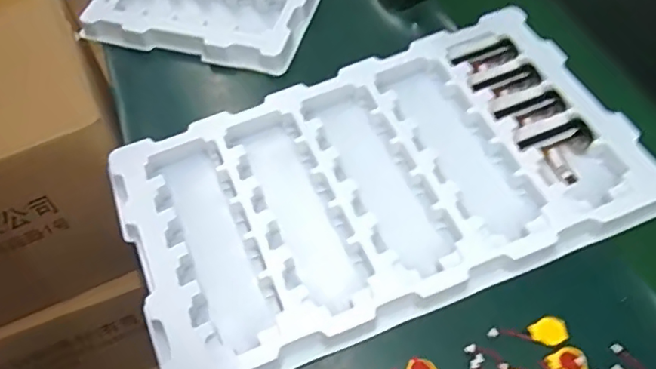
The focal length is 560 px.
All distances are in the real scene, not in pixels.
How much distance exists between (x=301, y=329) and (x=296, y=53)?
0.30 metres

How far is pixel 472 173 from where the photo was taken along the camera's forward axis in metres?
0.49

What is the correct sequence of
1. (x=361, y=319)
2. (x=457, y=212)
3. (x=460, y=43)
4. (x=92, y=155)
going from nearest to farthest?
1. (x=361, y=319)
2. (x=457, y=212)
3. (x=92, y=155)
4. (x=460, y=43)

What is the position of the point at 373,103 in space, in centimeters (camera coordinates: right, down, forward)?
(4.2, -7.6, 53.3)

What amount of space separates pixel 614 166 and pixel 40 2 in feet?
1.66

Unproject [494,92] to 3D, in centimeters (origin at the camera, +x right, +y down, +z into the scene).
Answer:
(15.3, -8.5, 52.9)

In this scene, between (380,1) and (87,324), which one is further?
(87,324)

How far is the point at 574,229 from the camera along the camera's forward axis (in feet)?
1.49

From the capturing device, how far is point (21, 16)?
18.39 inches

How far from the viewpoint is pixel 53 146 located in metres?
0.47

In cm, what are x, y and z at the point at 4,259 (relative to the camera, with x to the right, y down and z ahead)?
(-34.1, 7.9, 56.0)

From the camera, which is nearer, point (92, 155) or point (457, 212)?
point (457, 212)

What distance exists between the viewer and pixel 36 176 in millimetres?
489

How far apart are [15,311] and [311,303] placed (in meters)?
0.42

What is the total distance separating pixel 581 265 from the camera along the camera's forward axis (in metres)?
0.45

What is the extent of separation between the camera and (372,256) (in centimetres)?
44.1

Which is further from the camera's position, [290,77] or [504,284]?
[290,77]

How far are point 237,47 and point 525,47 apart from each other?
28.3 cm

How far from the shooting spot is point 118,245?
635 millimetres

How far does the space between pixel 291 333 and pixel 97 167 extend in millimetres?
258

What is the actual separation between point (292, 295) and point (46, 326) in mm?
417

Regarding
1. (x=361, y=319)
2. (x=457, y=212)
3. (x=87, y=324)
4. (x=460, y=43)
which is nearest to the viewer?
(x=361, y=319)

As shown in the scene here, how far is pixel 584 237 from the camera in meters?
0.46
